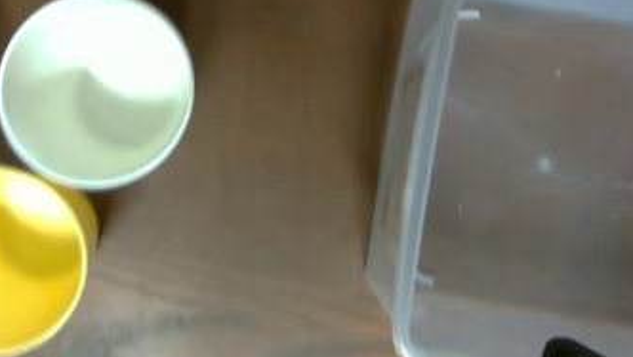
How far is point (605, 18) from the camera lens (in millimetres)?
347

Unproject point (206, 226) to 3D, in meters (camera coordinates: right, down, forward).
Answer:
(-0.058, 0.025, 0.322)

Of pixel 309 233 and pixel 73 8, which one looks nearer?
pixel 73 8

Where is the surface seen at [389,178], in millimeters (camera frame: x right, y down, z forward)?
(35, 0, 321)

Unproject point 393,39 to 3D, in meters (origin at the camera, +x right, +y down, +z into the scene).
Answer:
(0.039, -0.073, 0.331)

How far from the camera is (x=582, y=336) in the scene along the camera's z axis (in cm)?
35.9

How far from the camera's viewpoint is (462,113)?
13.33 inches

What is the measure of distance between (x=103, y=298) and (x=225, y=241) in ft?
0.232

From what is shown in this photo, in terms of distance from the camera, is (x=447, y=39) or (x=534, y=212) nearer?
(x=447, y=39)

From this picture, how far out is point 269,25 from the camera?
12.60 inches

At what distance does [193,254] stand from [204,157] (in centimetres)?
5.1

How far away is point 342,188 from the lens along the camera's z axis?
1.089 feet

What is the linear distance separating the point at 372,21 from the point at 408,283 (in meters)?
0.149

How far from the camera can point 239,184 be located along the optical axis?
1.060 feet

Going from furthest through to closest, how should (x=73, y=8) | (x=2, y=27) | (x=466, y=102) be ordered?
(x=466, y=102)
(x=2, y=27)
(x=73, y=8)

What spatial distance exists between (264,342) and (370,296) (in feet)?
0.202

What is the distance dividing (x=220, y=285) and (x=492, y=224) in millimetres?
148

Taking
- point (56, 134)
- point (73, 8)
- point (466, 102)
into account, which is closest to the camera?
point (73, 8)

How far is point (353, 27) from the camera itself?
327 millimetres

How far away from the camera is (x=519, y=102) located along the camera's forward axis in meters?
0.343

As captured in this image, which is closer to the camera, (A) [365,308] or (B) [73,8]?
(B) [73,8]

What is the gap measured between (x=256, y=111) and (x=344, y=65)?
0.170 feet

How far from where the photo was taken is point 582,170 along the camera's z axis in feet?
1.152
